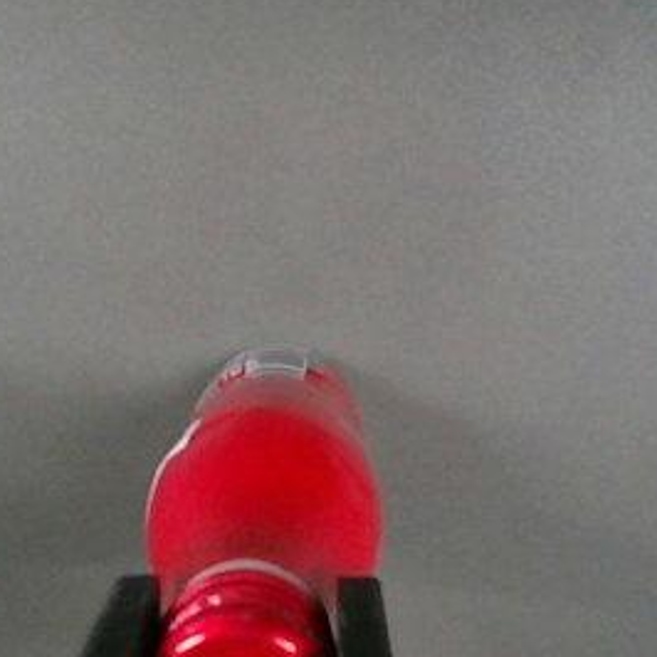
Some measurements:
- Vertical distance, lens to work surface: 297 millimetres
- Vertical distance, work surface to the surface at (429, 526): 0 millimetres
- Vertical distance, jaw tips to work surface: 147 millimetres
